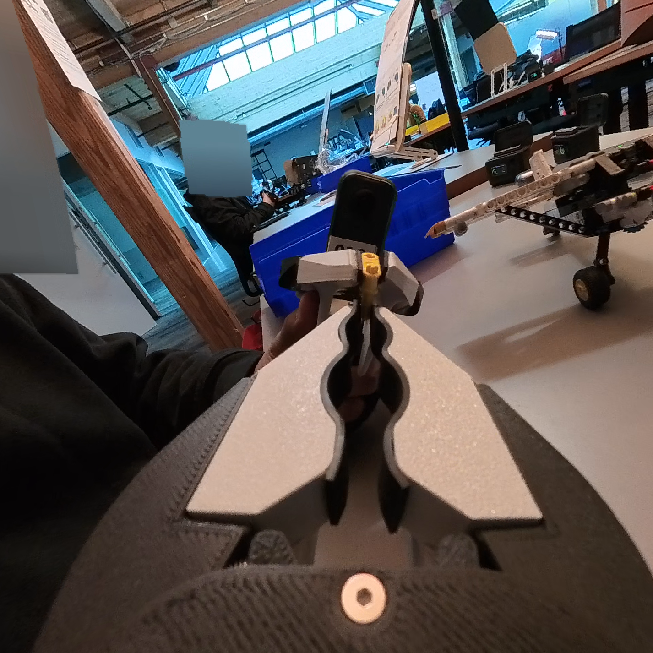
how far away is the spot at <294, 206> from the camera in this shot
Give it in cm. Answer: I'd estimate 248.0cm.
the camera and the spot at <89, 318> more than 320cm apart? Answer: yes
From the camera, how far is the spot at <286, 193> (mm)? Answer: Its depth is about 2520mm.
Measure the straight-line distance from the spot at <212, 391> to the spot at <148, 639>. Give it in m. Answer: Just about 0.296m.
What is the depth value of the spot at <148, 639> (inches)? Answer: 1.8in.
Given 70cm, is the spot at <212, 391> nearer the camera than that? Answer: yes
